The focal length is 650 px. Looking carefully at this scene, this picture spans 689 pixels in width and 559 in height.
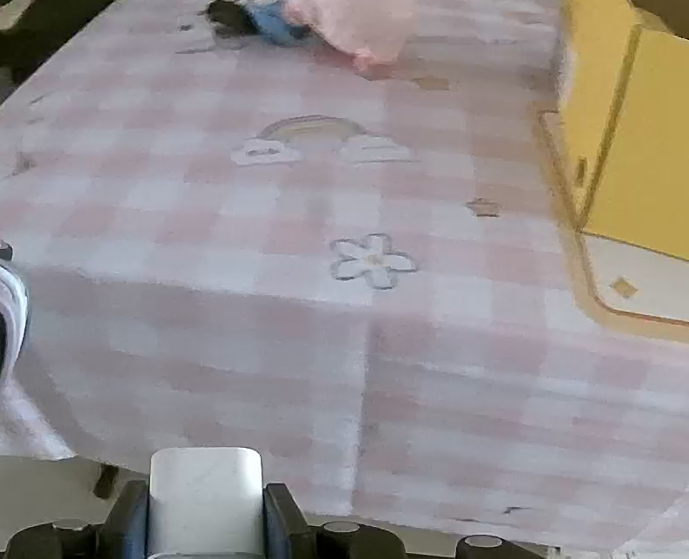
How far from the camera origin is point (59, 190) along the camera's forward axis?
332 millimetres

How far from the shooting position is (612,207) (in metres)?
0.318

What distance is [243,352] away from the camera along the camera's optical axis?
0.307 metres

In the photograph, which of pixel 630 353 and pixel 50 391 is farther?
pixel 50 391

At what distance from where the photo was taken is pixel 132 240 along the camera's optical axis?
305 mm

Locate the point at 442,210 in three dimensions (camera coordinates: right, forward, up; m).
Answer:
(0.052, 0.336, 0.036)

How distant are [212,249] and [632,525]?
0.306m

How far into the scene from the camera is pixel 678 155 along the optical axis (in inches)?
11.26

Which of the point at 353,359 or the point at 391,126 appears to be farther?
the point at 391,126

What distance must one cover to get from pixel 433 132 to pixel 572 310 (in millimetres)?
153

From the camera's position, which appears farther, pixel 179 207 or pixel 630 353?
pixel 179 207

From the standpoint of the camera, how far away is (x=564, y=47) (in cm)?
42.7

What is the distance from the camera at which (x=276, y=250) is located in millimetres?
305

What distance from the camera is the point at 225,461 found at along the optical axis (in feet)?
0.405

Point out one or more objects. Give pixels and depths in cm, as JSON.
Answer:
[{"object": "white charger", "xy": [203, 506], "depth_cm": 11.5}]

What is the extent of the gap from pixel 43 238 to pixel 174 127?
118 millimetres

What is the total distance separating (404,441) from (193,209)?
0.537 ft

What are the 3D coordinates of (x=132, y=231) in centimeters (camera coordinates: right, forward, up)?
(-10.4, 31.0, 2.5)
